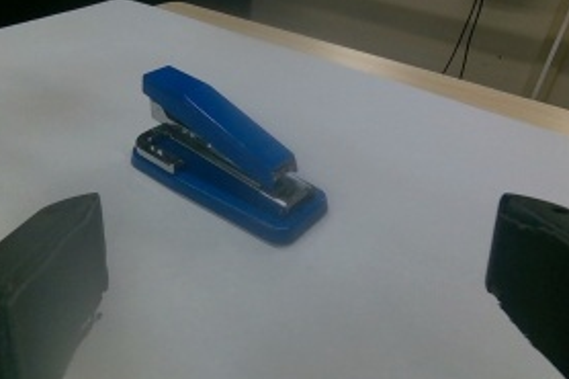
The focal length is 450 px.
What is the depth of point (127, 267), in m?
0.23
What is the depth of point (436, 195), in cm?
28.2
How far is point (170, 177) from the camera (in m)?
0.28
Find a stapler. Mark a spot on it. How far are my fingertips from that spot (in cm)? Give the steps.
Where the fingertips would meet: pixel (290, 209), depth ≈ 11.2 cm
Stapler: pixel (209, 152), depth ≈ 27.3 cm
Forward = object depth − fingertip depth = 27.3 − 11.2 = 16.1 cm
Right of the fingertips ≈ -3.7 cm
Down from the fingertips ≈ -2.6 cm
Distance = √(forward² + right² + down²) = √(16.1² + (-3.7)² + (-2.6)²) = 16.7 cm
